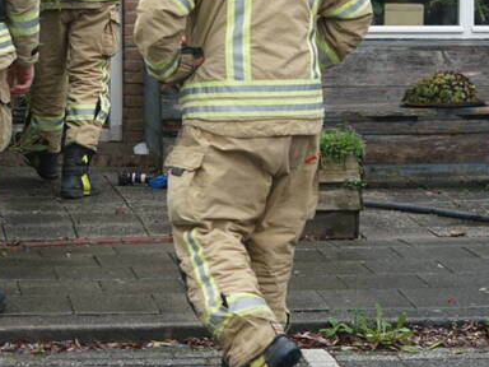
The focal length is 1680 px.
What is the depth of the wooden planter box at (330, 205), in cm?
819.5
